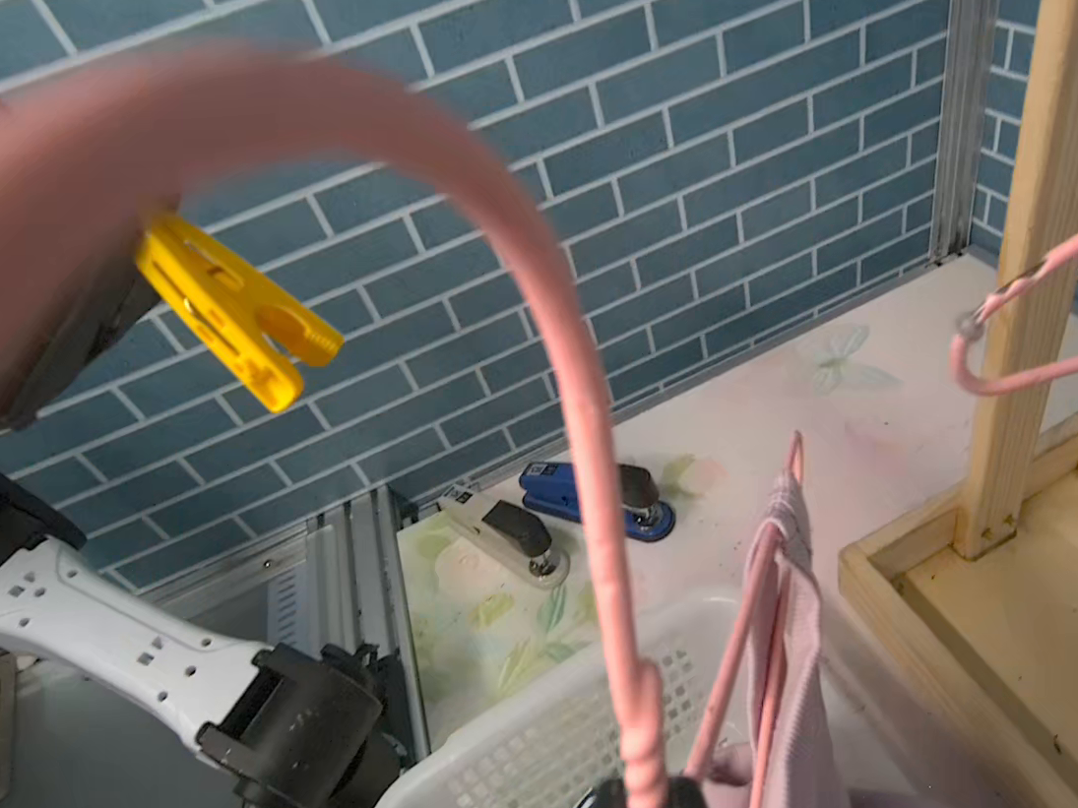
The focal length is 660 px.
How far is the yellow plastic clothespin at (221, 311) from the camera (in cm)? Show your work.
Real span ≈ 2.0 cm
Edges: (199, 337), (257, 271)
Span in pixels = √((257 - 199)² + (337 - 271)²) = 88 px
Depth = focal length × real span / span in pixels = 660 × 2.0 / 88 = 15.0 cm
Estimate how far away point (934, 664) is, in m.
0.418
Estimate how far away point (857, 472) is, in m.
0.597
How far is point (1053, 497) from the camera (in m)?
0.533
